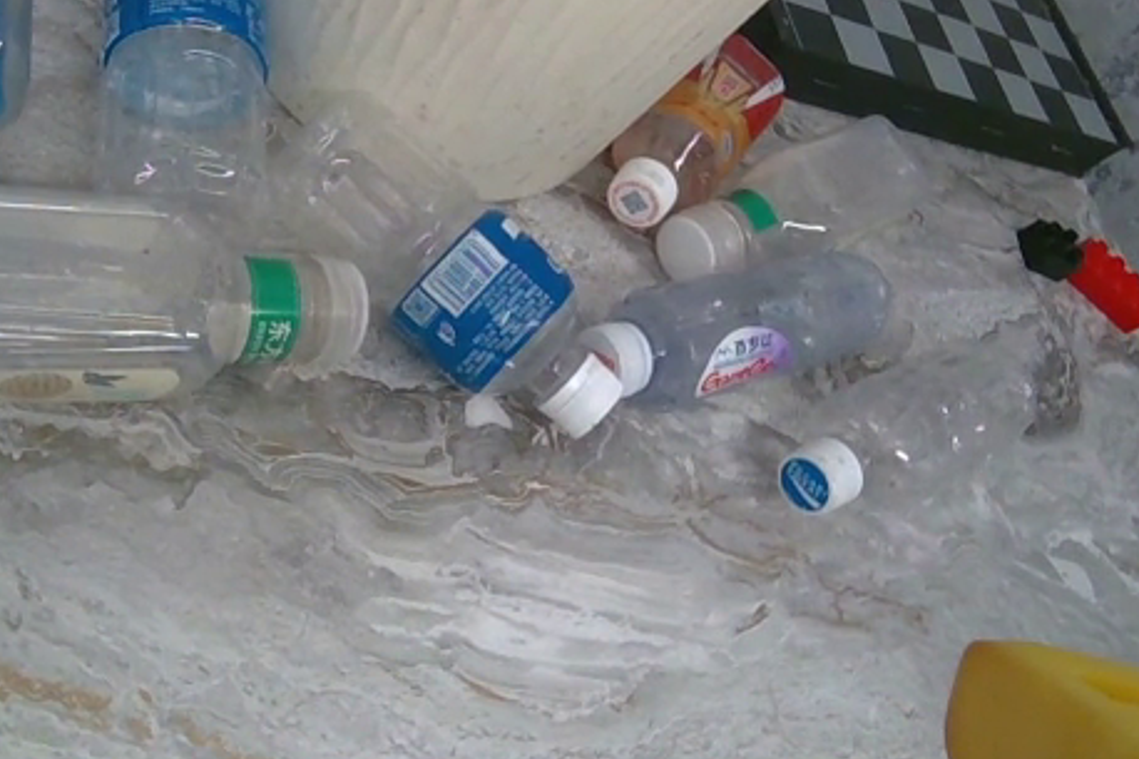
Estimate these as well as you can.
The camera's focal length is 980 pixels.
For the slowest grab of the blue-white cap at [826, 474], should the gripper parked at the left or right edge of the picture be used?
left
One statement says the blue-white cap at [826, 474] is right of the image centre; another says it is left. Which should be rejected, the second or the first?
the second
